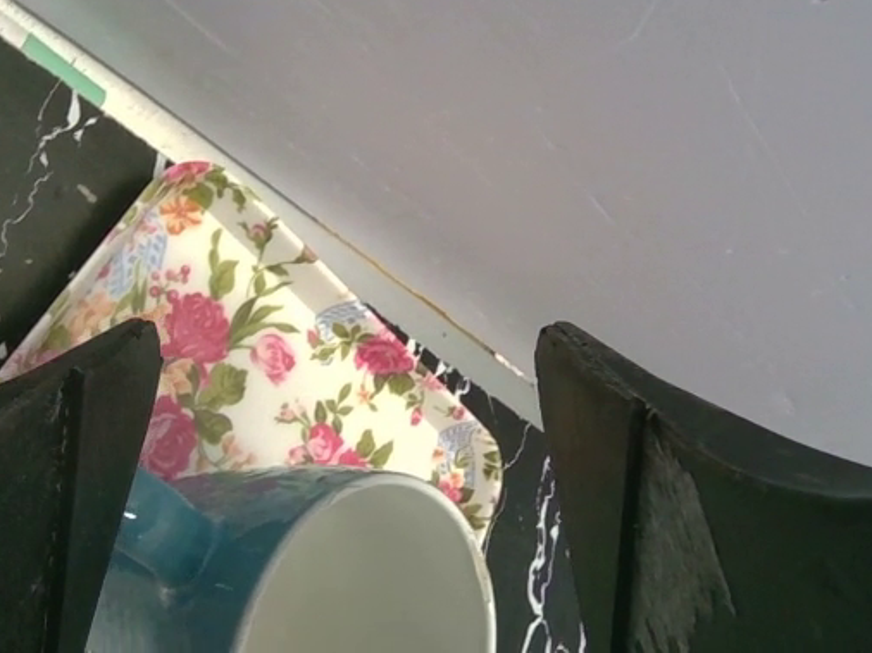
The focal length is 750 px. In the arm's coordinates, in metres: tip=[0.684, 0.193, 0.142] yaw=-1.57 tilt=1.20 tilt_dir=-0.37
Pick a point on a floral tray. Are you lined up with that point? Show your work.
Floral tray: at (238, 326)
Going straight down, the gripper lands at: (95, 354)
Gap right in the picture ≈ 0.050 m
Gap up in the picture ≈ 0.011 m
Picture right, in the arm's axes = (cos(yaw), sin(yaw)) = (cos(-1.57), sin(-1.57)) = (0.001, -1.000)
Picture up, in the arm's axes = (-sin(yaw), cos(yaw)) = (1.000, 0.001)
Move = gap right * picture right + gap up * picture up = 0.050 * (0.001, -1.000) + 0.011 * (1.000, 0.001) = (0.011, -0.050) m
New position = tip + move = (0.684, 0.193) + (0.011, -0.050) = (0.695, 0.143) m
Distance to move = sqrt(0.011^2 + (-0.050)^2) = 0.051 m
Lined up (within 0.02 m)? 0.051 >= 0.02, so no
